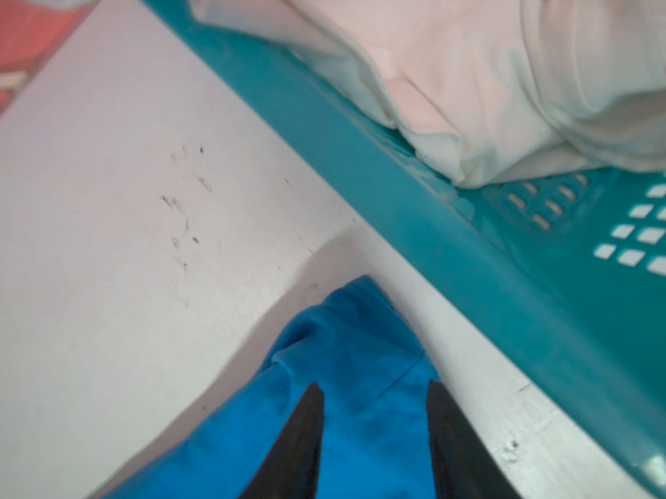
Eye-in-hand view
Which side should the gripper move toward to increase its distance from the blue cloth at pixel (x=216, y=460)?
Right.
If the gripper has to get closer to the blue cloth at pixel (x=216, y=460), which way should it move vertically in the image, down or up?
Down.
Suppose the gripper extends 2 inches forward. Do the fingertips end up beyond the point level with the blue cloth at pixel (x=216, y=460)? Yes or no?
Yes.
